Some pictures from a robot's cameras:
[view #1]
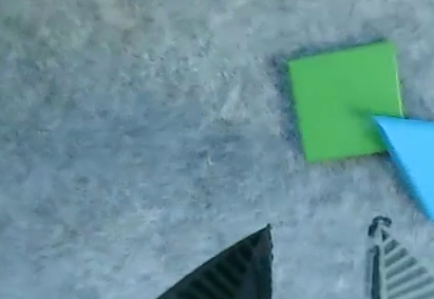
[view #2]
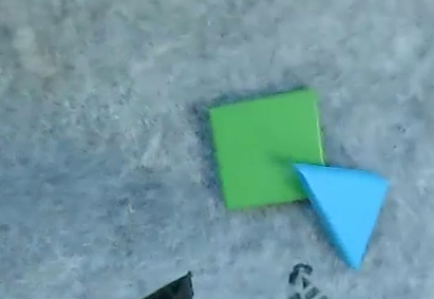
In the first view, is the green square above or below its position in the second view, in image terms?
above
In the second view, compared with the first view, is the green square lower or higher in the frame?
lower
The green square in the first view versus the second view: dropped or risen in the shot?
risen
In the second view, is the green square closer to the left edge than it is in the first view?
yes
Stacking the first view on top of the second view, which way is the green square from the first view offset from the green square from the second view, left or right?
right
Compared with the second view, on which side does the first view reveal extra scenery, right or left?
left
